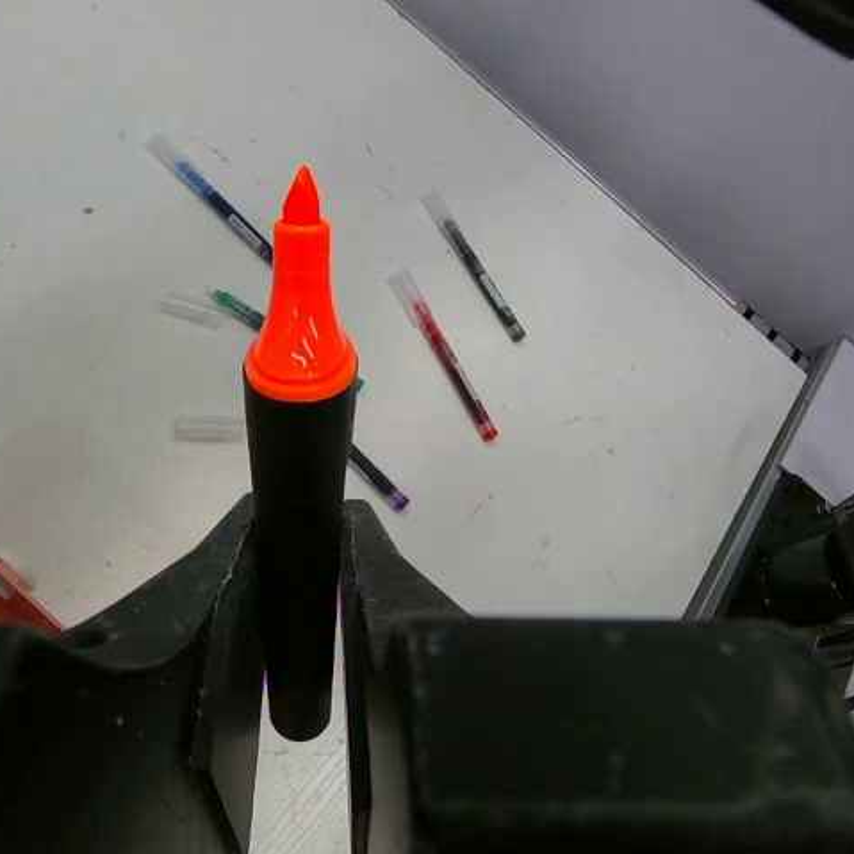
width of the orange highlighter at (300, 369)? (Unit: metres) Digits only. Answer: 0.015
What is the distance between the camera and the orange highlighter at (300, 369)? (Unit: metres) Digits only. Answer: 0.098
